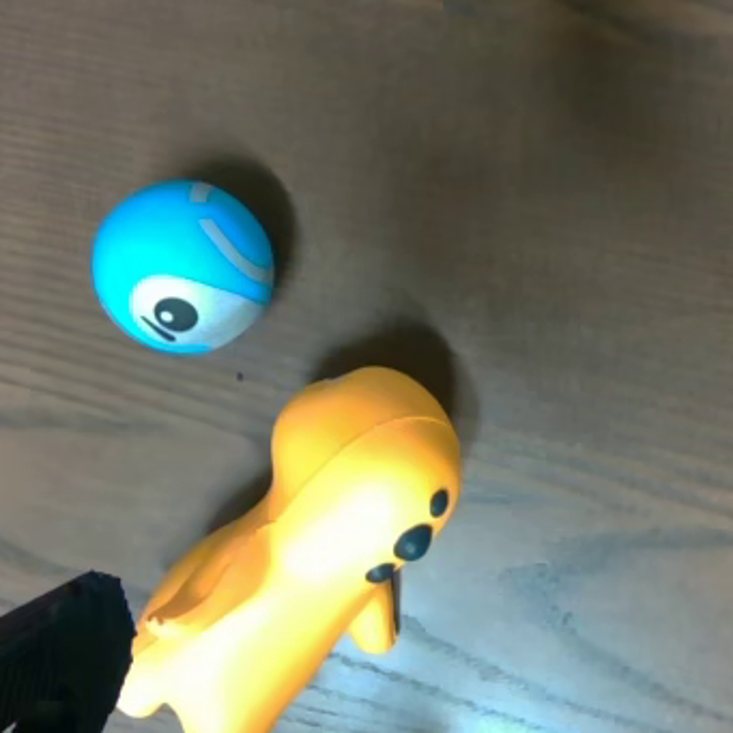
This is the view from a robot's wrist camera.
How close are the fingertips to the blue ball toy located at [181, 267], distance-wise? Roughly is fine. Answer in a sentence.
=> The gap is 159mm.
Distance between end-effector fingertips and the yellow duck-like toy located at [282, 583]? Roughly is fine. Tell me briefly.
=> 128mm away.
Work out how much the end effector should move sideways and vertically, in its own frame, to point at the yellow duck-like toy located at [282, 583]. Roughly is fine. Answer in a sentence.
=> It's 49mm to the left and 78mm down in the gripper's frame.
